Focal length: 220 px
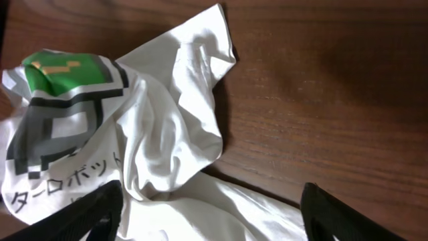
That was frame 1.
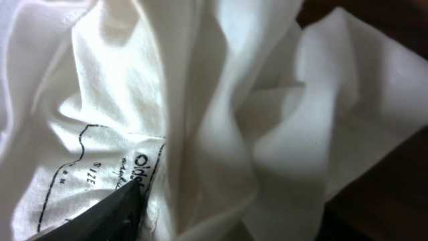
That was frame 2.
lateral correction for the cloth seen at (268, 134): right
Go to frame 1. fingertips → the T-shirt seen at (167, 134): 11.3 centimetres
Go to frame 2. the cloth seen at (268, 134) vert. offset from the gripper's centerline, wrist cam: 2.8 centimetres up
